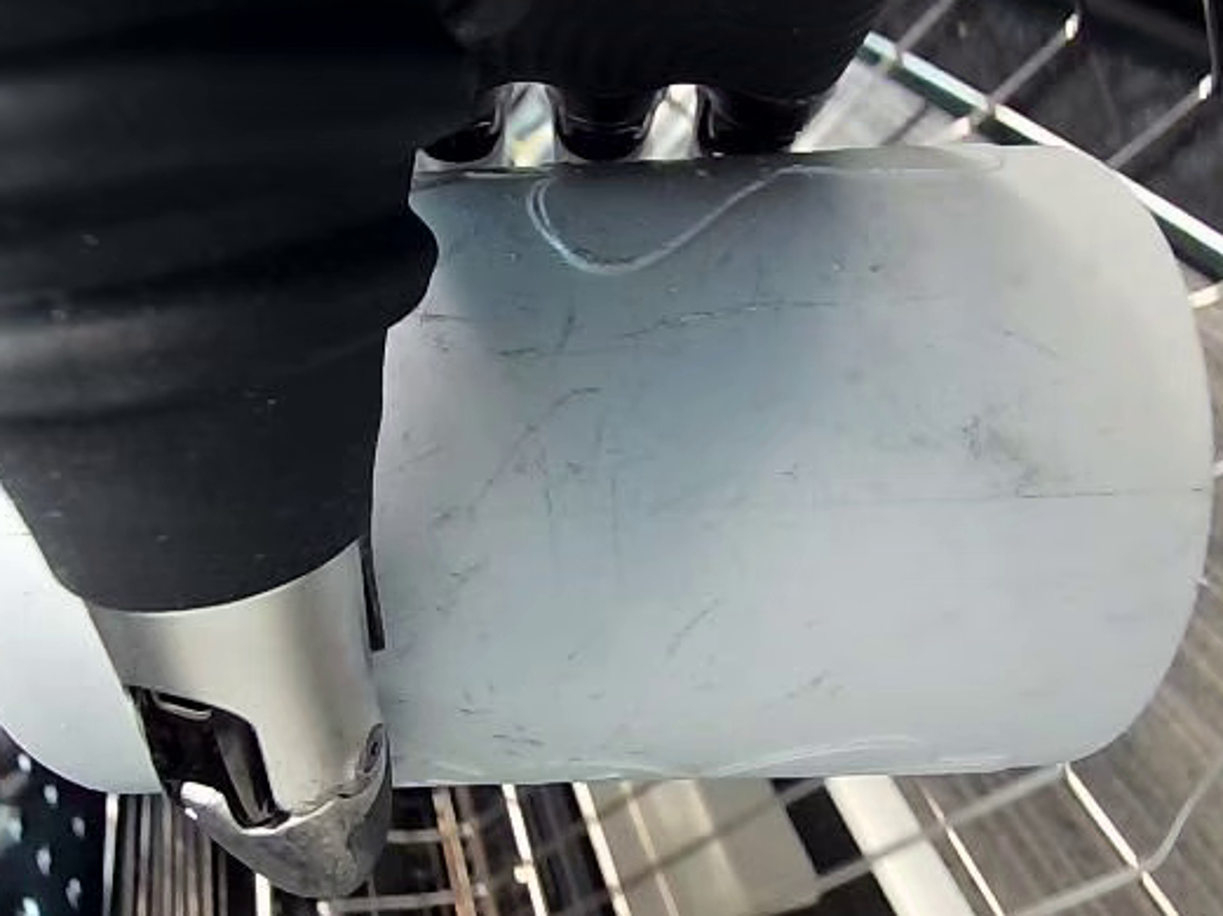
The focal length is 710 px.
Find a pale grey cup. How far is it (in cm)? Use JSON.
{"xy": [787, 468], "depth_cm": 8.3}
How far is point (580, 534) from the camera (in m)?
0.08
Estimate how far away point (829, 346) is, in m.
0.08
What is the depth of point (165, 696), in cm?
6.2
